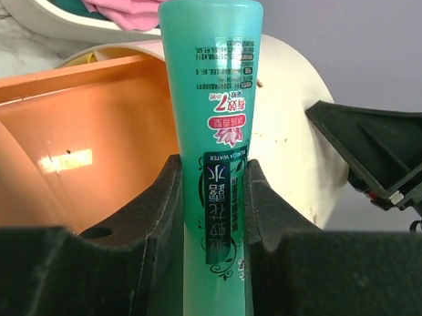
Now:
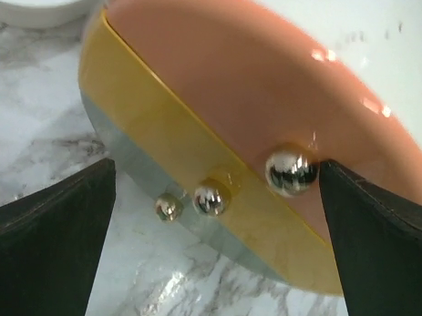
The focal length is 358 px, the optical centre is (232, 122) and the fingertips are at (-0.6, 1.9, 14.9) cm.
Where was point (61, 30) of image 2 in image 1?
[49, 41]
